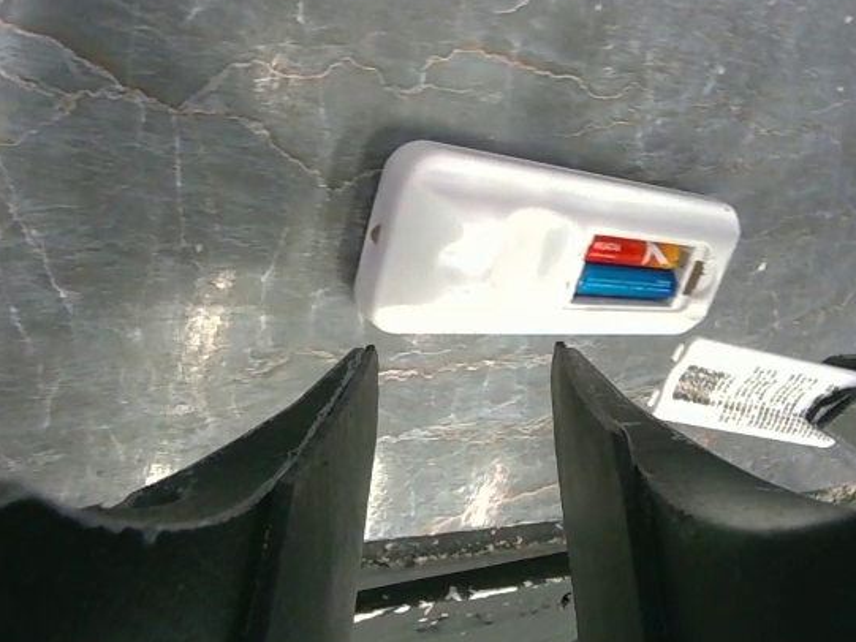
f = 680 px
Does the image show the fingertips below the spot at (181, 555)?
no
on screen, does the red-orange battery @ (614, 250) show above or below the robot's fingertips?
above
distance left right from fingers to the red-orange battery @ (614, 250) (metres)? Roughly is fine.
right: 0.04m
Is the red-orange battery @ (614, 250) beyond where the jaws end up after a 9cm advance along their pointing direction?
no
